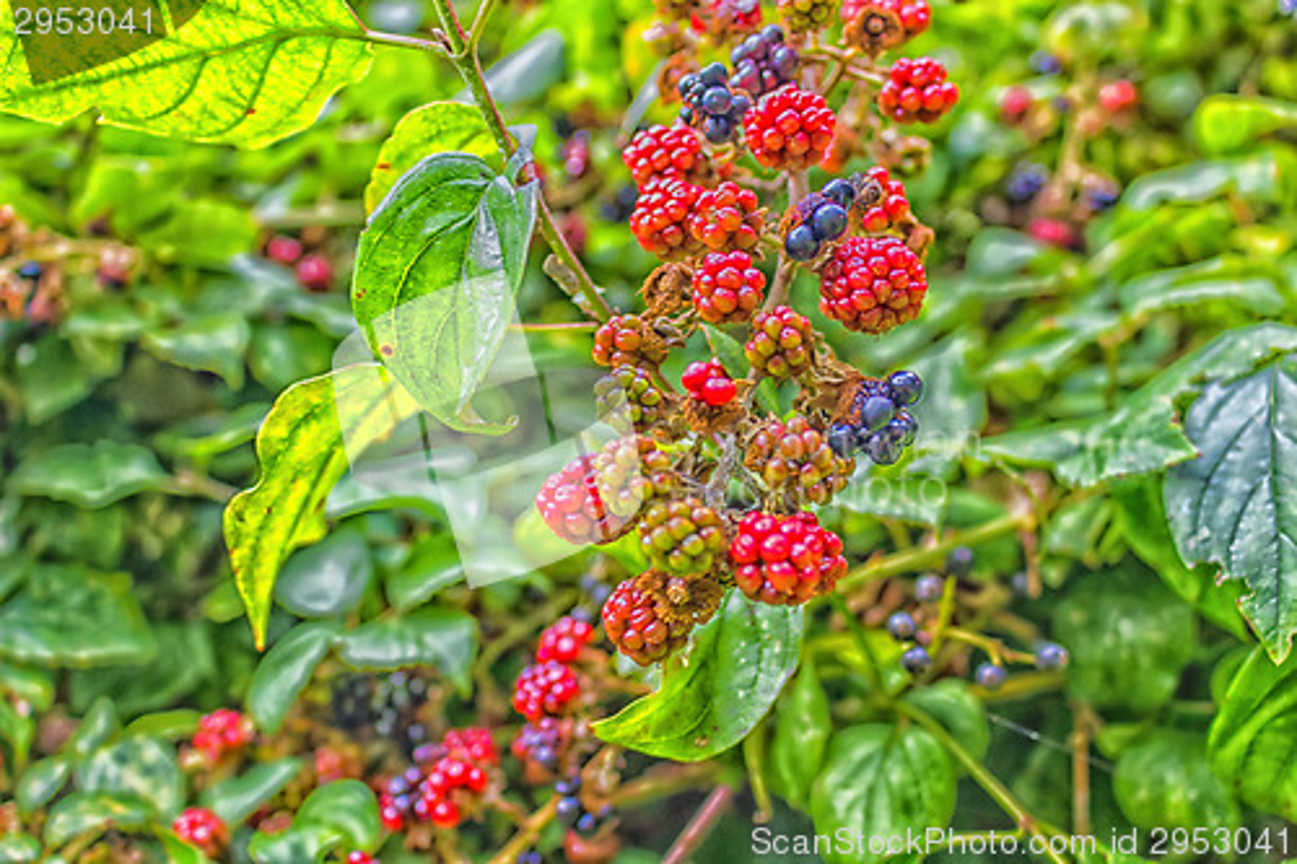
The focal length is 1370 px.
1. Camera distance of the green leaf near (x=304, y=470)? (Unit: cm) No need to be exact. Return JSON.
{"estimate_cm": 23}
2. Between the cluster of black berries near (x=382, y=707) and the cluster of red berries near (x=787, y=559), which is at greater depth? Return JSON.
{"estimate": "cluster of black berries"}
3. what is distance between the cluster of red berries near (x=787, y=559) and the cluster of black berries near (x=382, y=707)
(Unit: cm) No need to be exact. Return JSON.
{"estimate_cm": 15}
